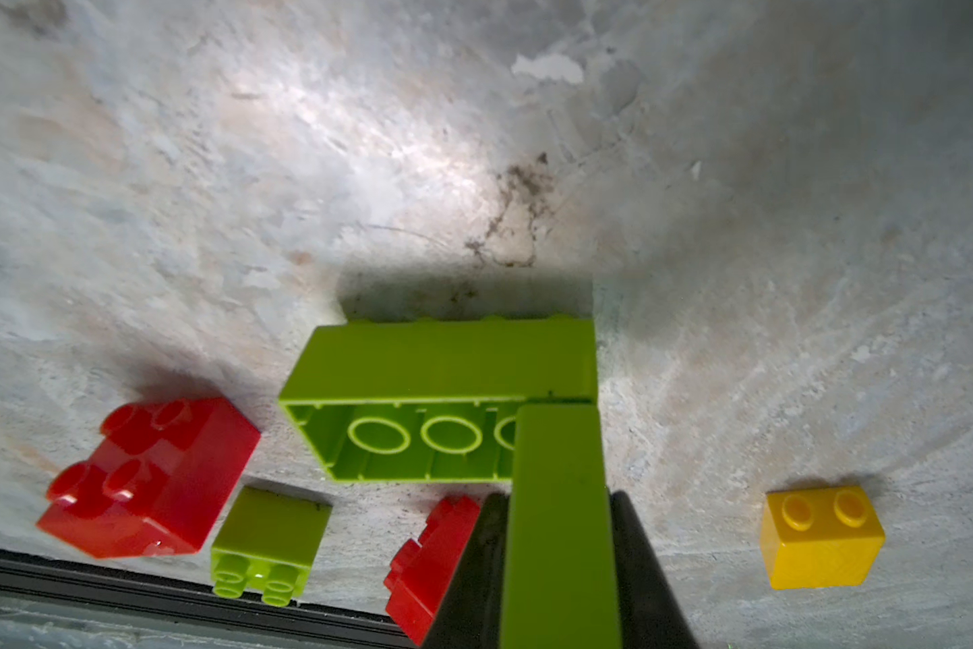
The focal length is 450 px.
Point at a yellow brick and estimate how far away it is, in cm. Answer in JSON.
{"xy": [822, 533], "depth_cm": 14.8}
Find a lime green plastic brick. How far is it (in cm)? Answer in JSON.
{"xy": [270, 536], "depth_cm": 15.7}
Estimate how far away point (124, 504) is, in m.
0.11
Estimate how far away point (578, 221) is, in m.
0.09
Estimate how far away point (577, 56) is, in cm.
7.4
